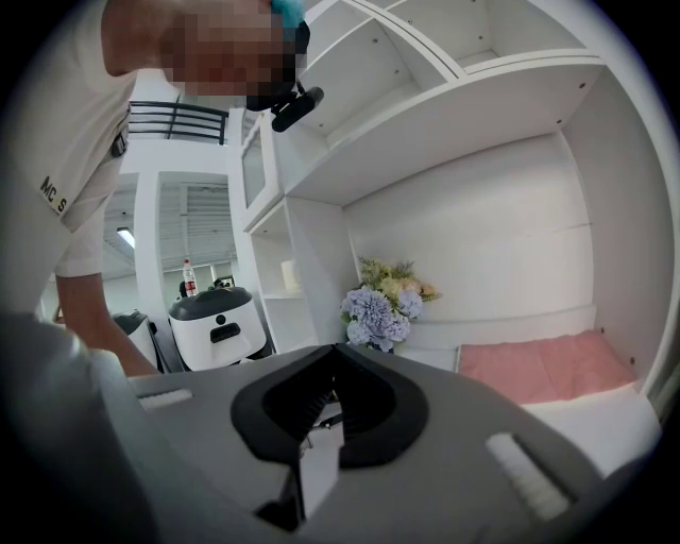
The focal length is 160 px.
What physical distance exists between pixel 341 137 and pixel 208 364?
4.038ft

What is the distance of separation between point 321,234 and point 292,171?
0.197 meters

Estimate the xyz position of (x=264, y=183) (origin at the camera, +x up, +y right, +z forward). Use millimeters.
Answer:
(264, -230, 432)

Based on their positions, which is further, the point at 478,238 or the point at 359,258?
the point at 359,258

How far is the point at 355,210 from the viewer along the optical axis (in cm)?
54.6

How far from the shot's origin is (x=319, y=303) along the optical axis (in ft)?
1.326

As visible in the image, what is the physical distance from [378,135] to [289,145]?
0.310m

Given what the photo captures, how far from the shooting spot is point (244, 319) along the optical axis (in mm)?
870

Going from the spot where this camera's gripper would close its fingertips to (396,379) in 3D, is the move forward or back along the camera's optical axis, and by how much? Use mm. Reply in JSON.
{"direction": "back", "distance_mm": 43}

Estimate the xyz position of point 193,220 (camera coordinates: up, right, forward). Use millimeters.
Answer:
(861, -2541, 2182)

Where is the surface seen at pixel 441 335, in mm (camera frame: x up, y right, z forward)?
(-200, 310, 423)

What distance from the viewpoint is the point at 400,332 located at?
0.790ft

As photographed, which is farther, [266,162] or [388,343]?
[266,162]

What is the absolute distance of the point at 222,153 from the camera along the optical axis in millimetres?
1420

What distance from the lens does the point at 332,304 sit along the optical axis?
43.5 cm

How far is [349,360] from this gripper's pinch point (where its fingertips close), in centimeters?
2.2

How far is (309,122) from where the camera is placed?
1.522ft

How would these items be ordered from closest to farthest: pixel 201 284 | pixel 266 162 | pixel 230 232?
pixel 266 162 < pixel 230 232 < pixel 201 284

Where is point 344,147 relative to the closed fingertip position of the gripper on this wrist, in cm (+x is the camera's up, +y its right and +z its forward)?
(28.0, 1.7, 15.0)

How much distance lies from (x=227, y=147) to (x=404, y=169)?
2175mm

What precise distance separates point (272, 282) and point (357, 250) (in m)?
0.354

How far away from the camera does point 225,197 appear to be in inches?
79.80

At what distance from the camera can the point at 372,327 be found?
0.258 m

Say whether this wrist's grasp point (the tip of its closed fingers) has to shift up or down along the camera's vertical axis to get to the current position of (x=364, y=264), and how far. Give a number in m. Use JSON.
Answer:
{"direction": "up", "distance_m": 0.071}

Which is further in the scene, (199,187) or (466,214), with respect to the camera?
(199,187)

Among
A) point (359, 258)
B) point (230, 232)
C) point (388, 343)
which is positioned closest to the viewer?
point (388, 343)

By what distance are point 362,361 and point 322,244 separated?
1.269 feet
